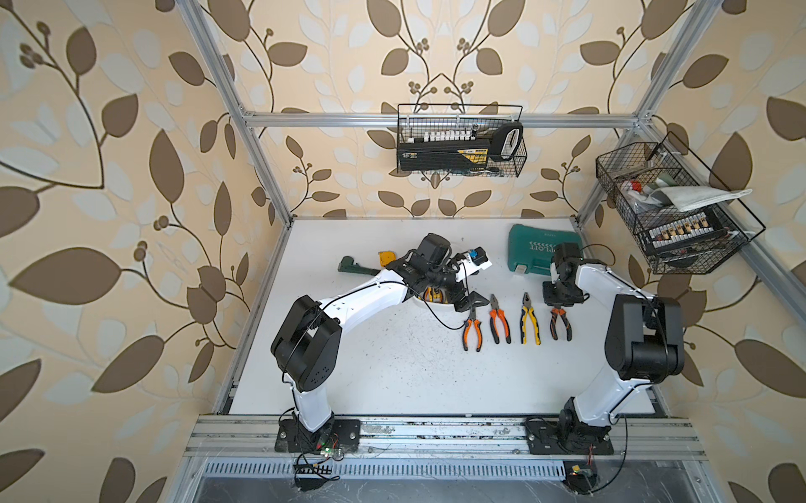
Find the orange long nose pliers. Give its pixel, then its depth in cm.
(468, 322), 93.5 cm
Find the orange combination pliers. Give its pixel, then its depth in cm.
(495, 311), 96.1 cm
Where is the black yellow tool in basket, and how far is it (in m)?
(481, 148), 0.828 m
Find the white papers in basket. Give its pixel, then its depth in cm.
(684, 198), 64.8 cm
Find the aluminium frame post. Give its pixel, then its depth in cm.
(194, 14), 72.7 cm
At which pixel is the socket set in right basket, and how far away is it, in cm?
(691, 229), 67.6 cm
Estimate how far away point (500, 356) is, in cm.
88.8
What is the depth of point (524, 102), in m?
0.91
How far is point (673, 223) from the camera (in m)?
0.71
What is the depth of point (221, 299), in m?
0.88
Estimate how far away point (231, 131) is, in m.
0.92
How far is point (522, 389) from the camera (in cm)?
83.4
